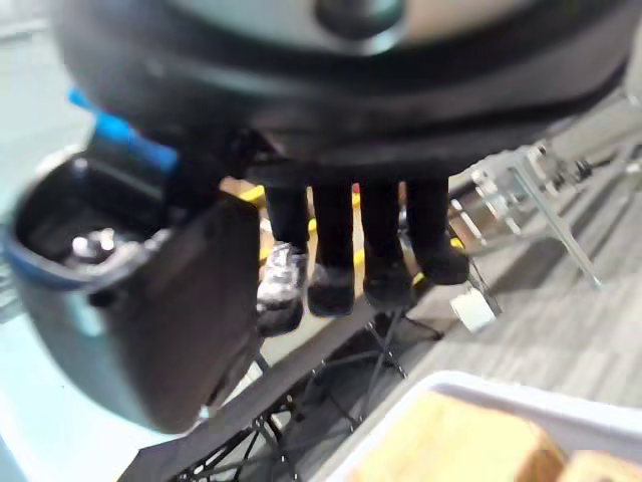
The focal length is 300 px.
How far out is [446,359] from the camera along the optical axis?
165.0 centimetres

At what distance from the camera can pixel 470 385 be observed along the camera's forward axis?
13.71 inches

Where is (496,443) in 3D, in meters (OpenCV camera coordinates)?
(0.139, 0.161, 0.254)

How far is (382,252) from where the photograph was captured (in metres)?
0.122

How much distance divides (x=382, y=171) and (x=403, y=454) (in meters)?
0.340

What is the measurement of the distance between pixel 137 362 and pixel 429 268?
10.1cm

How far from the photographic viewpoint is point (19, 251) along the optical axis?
51mm

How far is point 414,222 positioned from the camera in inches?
4.60

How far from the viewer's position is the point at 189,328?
6.0 cm

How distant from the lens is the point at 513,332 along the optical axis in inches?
60.11

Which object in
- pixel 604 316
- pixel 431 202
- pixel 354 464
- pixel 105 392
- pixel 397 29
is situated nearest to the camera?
pixel 397 29

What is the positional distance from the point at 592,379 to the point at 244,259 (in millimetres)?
1402

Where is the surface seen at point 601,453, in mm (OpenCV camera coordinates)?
(186, 139, 205)

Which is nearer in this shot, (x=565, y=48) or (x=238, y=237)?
(x=565, y=48)

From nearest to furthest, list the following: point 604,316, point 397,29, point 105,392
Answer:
point 397,29, point 105,392, point 604,316

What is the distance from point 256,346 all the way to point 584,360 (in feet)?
4.790

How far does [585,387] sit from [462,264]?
1.295m

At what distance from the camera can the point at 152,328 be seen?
0.053 meters

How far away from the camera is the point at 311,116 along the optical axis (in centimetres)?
4.8

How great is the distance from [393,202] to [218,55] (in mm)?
83

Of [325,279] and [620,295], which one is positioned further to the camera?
[620,295]

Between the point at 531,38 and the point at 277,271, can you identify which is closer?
the point at 531,38

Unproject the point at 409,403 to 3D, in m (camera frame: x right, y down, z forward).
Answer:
(0.101, 0.192, 0.382)
